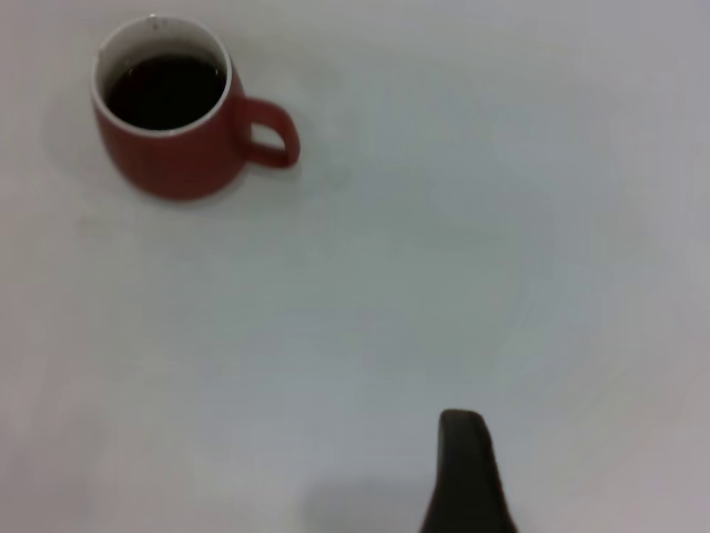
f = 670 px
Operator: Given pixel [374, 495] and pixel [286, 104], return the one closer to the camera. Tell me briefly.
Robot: Pixel [374, 495] is nearer.
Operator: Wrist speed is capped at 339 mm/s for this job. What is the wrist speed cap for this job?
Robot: 339 mm/s
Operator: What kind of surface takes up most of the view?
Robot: A plain, whitish surface
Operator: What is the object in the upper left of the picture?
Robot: A red mug
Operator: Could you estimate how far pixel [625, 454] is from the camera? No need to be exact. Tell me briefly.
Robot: Roughly 0.43 m.
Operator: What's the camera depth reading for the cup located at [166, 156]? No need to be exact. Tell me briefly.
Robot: Looks like 0.40 m.
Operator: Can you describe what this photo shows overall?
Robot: A red mug with a white interior, holding a dark liquid, stands on a pale, mostly empty surface. A dark, narrow shape, probably part of the gripper, pokes in from the bottom edge.
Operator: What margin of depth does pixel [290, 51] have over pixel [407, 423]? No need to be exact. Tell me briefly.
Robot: Depth difference is 0.08 m.
